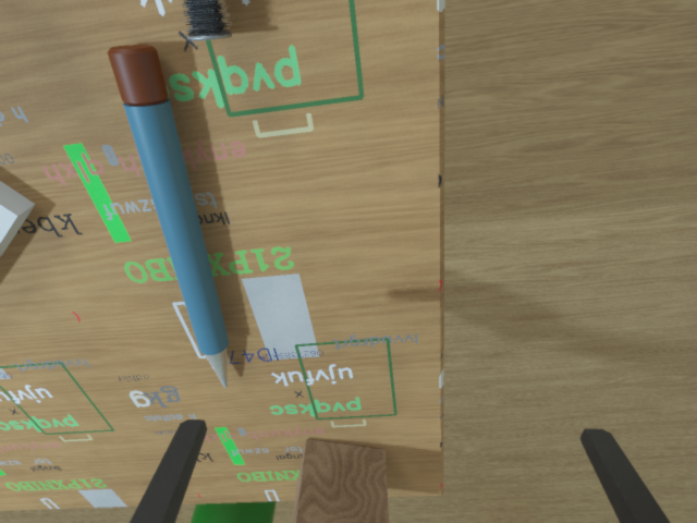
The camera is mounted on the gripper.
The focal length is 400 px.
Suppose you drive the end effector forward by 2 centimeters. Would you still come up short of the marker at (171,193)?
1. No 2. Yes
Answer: 2
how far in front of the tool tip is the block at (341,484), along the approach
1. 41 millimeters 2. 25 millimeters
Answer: 1
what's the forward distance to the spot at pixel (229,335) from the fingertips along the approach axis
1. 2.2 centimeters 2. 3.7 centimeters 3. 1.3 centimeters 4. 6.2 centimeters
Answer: 4
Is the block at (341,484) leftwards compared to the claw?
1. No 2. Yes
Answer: 2
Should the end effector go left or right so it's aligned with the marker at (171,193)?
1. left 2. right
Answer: 1
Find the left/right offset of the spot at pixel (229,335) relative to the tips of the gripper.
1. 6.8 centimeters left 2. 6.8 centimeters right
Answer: 1
